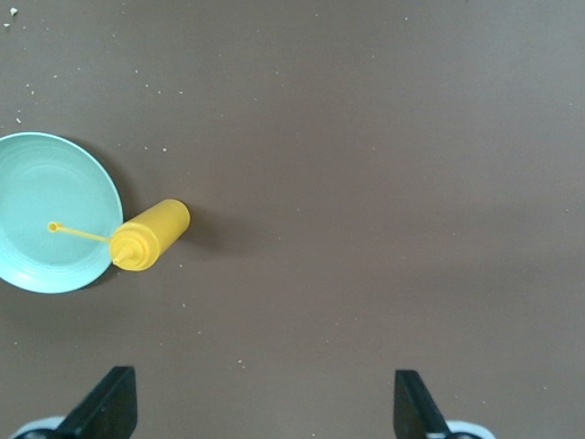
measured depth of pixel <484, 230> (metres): 0.552
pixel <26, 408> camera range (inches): 24.2
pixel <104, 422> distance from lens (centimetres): 12.6
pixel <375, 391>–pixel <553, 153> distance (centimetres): 38.4
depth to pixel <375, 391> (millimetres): 602
